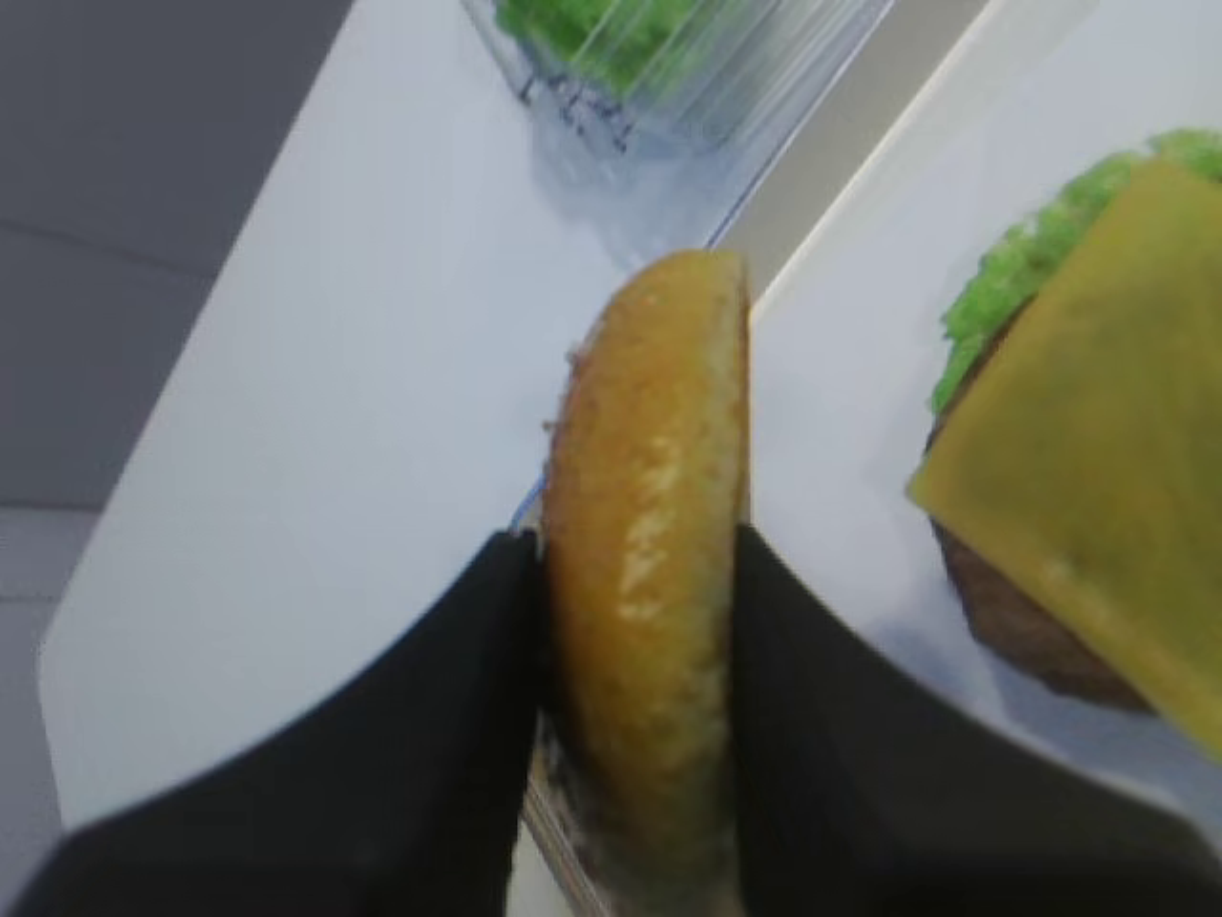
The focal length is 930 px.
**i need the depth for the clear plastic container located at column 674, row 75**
28.4 cm.

